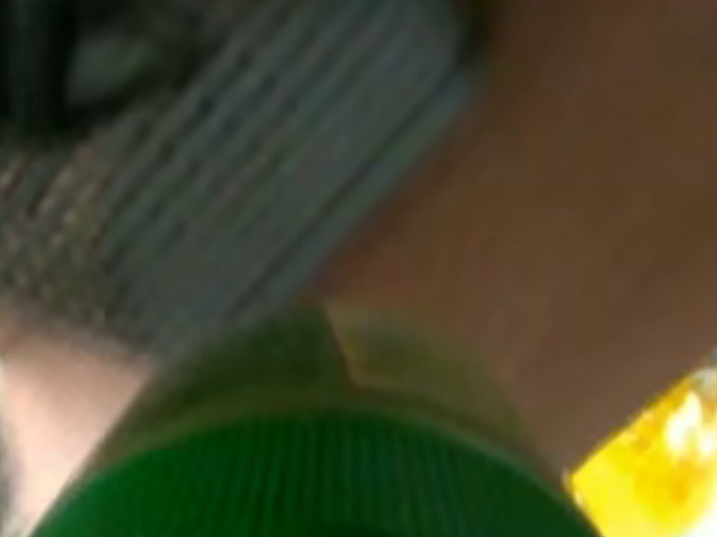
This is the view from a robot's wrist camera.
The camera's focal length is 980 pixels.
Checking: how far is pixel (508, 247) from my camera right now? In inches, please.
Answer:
24.6 inches.
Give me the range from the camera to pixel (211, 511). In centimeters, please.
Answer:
6.9 centimeters.
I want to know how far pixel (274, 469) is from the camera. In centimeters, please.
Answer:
7.4 centimeters.
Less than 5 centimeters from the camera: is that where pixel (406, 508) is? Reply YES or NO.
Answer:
NO.
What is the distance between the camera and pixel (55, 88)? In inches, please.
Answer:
14.3 inches.
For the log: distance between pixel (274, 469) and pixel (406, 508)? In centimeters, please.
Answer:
1.1 centimeters.
